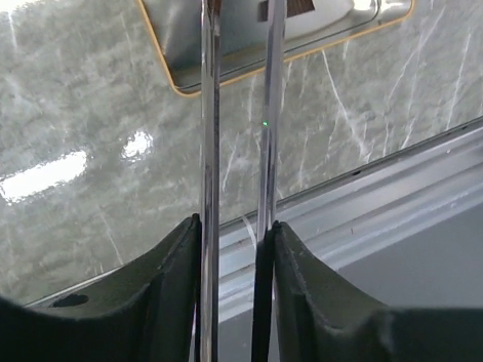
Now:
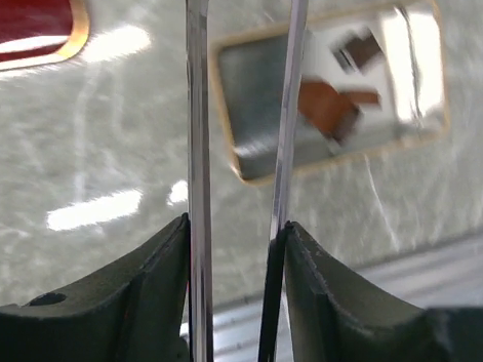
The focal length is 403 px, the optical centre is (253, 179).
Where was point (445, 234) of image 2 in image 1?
[416, 137]
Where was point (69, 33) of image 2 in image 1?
out of view
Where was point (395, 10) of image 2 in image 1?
out of view
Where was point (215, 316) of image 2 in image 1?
hidden
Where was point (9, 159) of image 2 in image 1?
out of view
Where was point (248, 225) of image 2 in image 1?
[197, 149]
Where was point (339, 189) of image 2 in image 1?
[297, 96]
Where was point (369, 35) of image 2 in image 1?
out of view
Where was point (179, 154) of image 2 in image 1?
[101, 71]
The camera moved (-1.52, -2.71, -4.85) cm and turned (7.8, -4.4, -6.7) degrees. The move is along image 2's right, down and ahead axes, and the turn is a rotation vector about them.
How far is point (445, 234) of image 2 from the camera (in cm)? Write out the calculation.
In image 1: (416, 137)
Lens distortion: small
Without the rotation = (416, 137) rotated by (-7.8, 4.4, 6.7) degrees = (454, 213)
Disparity in y = 213 - 234 = -21 px
Pixels from centre = 213 - 179 = 34 px
Depth = (focal length * move down - pixels from centre * move ahead) / disparity = (403 * (-2.71) - 34 * (-4.85)) / (-21) = (-1092.13 - (-164.9)) / (-21) = -927.23 / (-21) = 44.2 cm
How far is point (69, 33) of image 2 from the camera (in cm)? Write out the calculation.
In image 1: out of view, so can't triangulate
Depth by eye: about 31.9 cm
